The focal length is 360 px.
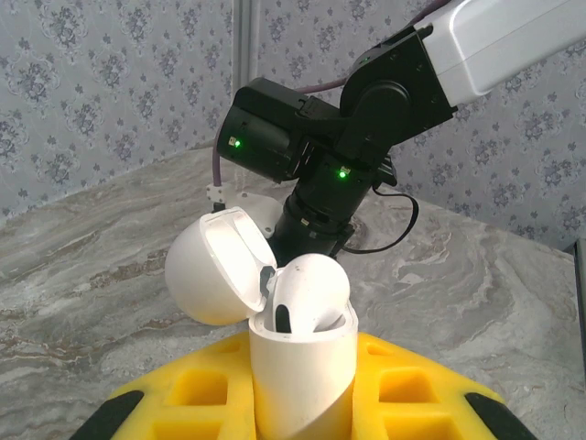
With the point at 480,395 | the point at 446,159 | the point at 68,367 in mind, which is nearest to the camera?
the point at 480,395

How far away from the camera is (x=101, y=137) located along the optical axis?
0.59 metres

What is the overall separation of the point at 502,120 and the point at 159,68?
0.61m

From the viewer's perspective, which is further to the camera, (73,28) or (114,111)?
(114,111)

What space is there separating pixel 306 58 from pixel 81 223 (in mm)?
525

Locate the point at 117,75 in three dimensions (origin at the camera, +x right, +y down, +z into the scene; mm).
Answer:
(-292, -235, 579)

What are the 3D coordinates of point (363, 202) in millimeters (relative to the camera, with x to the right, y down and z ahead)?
(118, -33, 638)

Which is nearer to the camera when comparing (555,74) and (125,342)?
(125,342)

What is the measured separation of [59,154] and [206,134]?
1.065 ft

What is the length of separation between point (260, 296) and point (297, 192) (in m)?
0.24

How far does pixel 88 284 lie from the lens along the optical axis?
0.41 metres

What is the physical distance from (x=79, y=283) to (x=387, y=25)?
2.070 feet

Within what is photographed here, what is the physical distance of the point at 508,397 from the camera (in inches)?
13.76

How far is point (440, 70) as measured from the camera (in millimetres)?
219

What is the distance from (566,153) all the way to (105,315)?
2.304ft

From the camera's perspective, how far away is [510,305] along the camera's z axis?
459 mm

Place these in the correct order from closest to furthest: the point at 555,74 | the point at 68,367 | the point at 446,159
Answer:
1. the point at 68,367
2. the point at 555,74
3. the point at 446,159

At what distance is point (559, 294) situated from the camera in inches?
19.18

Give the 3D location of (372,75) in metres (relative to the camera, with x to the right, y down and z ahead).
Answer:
(0.047, -0.092, 0.227)

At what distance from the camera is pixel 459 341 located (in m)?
0.40

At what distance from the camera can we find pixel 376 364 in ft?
0.23

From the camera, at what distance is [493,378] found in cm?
36.6

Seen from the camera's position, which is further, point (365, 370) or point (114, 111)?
point (114, 111)
